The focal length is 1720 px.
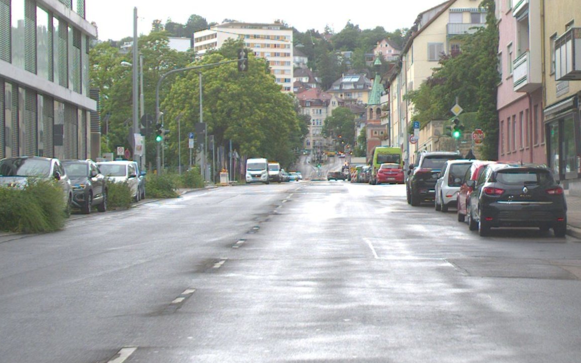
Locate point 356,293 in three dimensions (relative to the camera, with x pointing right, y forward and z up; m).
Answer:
(0.73, 18.75, -1.22)

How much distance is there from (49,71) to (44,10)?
2706 mm

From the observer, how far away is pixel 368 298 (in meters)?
18.0

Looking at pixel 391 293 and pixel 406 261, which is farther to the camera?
pixel 406 261

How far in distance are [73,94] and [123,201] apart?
20.8 metres

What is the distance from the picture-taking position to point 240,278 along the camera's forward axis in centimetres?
2133

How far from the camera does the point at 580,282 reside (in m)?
20.8

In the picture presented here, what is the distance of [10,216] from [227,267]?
44.5ft

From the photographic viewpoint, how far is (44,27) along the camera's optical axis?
67868mm

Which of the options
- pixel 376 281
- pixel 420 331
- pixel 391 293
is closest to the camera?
pixel 420 331

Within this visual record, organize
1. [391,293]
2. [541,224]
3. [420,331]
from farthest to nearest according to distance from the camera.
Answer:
[541,224]
[391,293]
[420,331]

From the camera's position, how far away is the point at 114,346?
1379cm

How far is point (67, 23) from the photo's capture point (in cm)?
7360

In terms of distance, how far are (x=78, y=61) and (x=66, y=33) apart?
311 centimetres

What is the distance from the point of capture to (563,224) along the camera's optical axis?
3394 cm

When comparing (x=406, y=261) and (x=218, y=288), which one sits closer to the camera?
(x=218, y=288)

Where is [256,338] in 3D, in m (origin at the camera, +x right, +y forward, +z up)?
(-0.28, 14.35, -1.30)

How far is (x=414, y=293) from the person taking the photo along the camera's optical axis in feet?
61.3

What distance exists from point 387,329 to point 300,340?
107cm

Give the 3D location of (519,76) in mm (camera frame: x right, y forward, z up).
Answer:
(9952, 74606, 4529)

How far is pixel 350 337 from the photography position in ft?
46.6

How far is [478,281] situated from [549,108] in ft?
148
